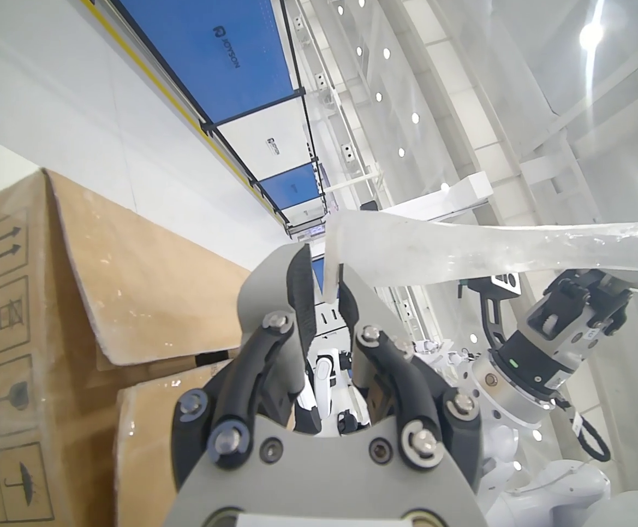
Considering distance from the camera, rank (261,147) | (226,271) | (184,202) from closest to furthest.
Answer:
(226,271) < (184,202) < (261,147)

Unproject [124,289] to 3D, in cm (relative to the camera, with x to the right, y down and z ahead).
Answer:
(-10.7, 1.4, 14.2)

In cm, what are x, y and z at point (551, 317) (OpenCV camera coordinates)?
(19.2, 4.5, 20.0)

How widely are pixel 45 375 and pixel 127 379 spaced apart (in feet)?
0.121

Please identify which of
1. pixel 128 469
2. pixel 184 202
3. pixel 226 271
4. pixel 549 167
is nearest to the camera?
pixel 128 469

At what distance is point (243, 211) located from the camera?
321.5cm

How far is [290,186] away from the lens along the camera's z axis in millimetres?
4404

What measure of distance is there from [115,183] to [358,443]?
1.632m

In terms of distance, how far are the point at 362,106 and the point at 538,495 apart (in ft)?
27.804

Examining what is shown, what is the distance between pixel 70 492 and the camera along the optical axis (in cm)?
9.8

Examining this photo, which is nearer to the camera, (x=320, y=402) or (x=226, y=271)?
(x=226, y=271)

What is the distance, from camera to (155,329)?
5.79 inches

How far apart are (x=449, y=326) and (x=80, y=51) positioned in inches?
324.04

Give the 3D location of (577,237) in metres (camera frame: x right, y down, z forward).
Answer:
(0.190, -0.019, 0.177)

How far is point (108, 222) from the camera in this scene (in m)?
0.161

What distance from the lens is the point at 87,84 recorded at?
1.255m

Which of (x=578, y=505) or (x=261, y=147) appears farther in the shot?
(x=261, y=147)

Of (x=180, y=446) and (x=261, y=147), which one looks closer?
(x=180, y=446)

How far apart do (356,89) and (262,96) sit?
592.7cm

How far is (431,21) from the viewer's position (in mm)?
5364

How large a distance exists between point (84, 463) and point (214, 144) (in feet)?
10.686

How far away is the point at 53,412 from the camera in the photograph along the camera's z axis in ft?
0.346

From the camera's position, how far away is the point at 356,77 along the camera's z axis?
7243 millimetres
